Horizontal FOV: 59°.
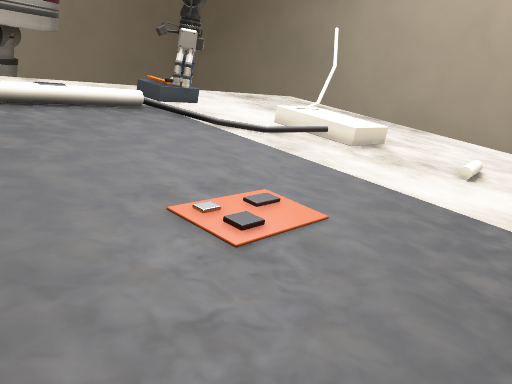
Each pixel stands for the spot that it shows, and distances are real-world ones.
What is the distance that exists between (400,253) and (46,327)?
1.241 ft

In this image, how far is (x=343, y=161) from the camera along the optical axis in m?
0.98

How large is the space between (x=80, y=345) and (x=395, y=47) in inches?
100.71

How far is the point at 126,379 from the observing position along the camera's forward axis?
26.1cm

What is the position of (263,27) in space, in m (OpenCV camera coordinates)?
(0.050, -1.105, 3.068)

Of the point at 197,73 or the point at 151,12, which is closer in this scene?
the point at 151,12

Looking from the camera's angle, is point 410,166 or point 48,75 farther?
point 48,75

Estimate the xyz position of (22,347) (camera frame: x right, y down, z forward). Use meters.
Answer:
(-0.138, 0.092, 0.270)

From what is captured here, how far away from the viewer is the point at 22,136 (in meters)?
0.69

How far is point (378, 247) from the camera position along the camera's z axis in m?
0.53

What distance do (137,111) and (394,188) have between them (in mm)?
605

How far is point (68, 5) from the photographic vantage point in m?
2.74

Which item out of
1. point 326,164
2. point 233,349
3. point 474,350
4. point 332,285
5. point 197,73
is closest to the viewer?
point 233,349

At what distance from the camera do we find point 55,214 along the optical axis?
1.484ft

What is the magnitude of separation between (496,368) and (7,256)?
1.263ft

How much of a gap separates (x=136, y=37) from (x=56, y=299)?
3139 millimetres

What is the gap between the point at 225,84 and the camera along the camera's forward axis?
10.982 ft

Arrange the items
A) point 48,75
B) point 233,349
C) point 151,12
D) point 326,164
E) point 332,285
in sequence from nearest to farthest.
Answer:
point 233,349 < point 332,285 < point 326,164 < point 48,75 < point 151,12

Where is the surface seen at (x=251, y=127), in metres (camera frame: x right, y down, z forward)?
(-0.011, -0.157, 1.114)

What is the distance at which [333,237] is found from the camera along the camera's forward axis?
53.2cm

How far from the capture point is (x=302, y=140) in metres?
1.13

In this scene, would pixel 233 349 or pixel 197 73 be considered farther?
pixel 197 73

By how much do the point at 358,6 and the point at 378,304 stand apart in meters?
2.56
